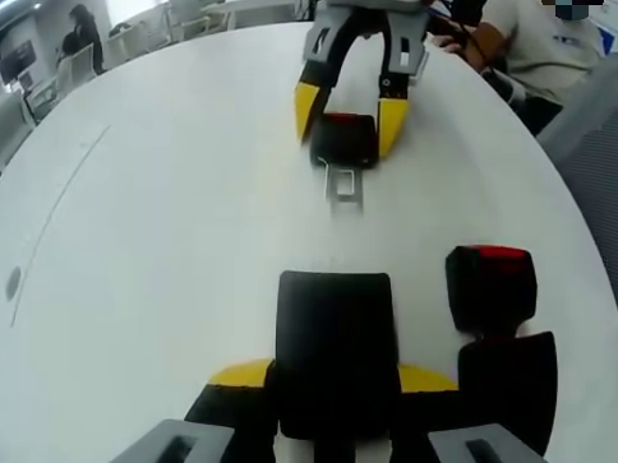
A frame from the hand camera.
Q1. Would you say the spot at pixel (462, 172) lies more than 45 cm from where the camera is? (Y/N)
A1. N

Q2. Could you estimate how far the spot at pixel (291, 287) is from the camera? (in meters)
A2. 0.114 m

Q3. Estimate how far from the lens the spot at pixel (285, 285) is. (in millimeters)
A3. 115 mm

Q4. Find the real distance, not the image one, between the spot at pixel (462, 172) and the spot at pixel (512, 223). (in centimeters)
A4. 6.1 cm

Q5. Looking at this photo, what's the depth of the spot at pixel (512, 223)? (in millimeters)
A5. 167 mm

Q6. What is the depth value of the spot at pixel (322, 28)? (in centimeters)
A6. 18.6 cm

